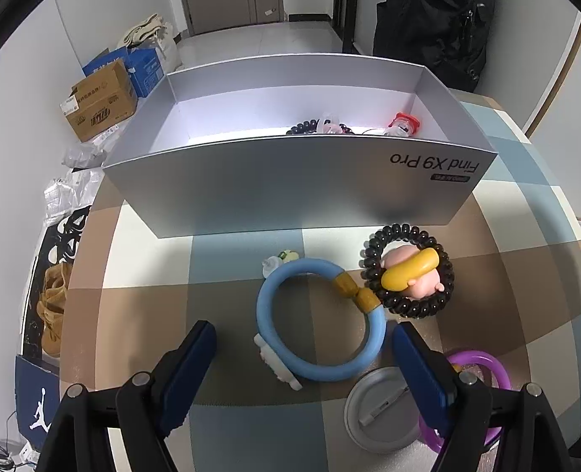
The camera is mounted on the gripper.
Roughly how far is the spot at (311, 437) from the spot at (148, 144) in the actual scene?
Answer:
17.3 cm.
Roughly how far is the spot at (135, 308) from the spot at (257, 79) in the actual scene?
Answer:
16.0 cm.
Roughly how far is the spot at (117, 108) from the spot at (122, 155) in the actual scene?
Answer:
93.7 cm.
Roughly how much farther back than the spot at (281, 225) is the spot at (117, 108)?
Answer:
57.5 cm.
